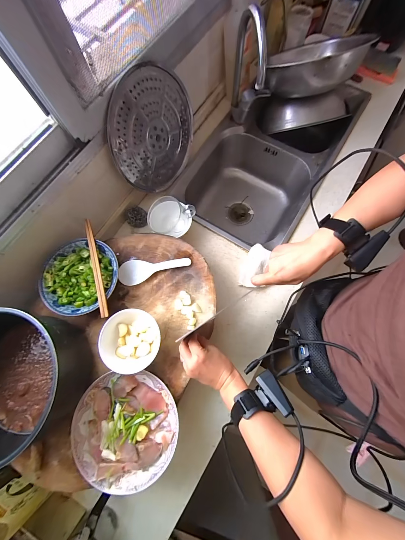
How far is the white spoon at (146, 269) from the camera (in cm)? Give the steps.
Edges: (118, 268), (189, 265)
True size across the line of sight ≈ 17.0 cm
Size in pixels = √((189 − 118)² + (268 − 265)²) = 71 px
Focal length ≈ 210 px
Distance = focal length × true size ÷ size in pixels = 210 × 17.0 ÷ 71 = 50.3 cm
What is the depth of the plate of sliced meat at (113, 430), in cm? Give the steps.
Edges: (114, 372), (114, 495)
True size across the line of sight ≈ 23.8 cm
Size in pixels = 495 − 372 = 123 px
Distance = focal length × true size ÷ size in pixels = 210 × 23.8 ÷ 123 = 40.6 cm
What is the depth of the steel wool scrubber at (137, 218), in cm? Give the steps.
Edges: (136, 205), (136, 228)
True size across the line of sight ≈ 6.9 cm
Size in pixels = 228 − 205 = 23 px
Distance = focal length × true size ÷ size in pixels = 210 × 6.9 ÷ 23 = 63.0 cm
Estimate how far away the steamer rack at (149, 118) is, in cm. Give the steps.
Edges: (149, 61), (149, 192)
True size across the line of sight ≈ 34.7 cm
Size in pixels = 192 − 61 = 131 px
Distance = focal length × true size ÷ size in pixels = 210 × 34.7 ÷ 131 = 55.6 cm
